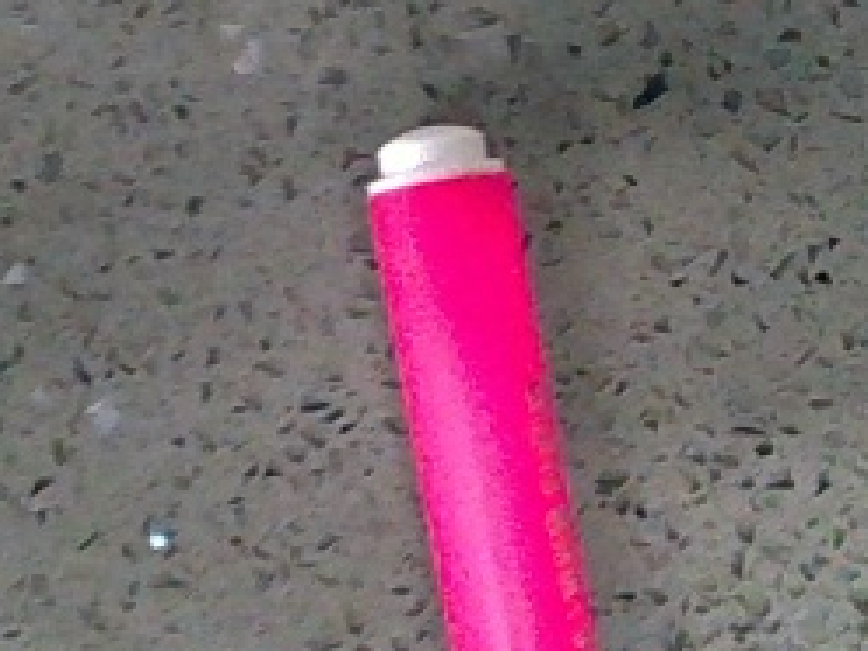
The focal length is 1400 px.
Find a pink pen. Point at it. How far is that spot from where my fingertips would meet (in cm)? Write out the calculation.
Where the fingertips would meet: at (480, 470), depth ≈ 10.0 cm
Pink pen: at (446, 201), depth ≈ 15.3 cm
Ahead = object depth - fingertip depth = 15.3 - 10.0 = 5.3 cm
Right of the fingertips ≈ 0.0 cm
Down from the fingertips ≈ -1.8 cm
Distance = √(ahead² + right² + down²) = √(5.3² + 0.0² + (-1.8)²) = 5.6 cm
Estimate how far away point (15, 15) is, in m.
0.17
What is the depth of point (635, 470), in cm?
15.7
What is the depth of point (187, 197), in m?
0.17
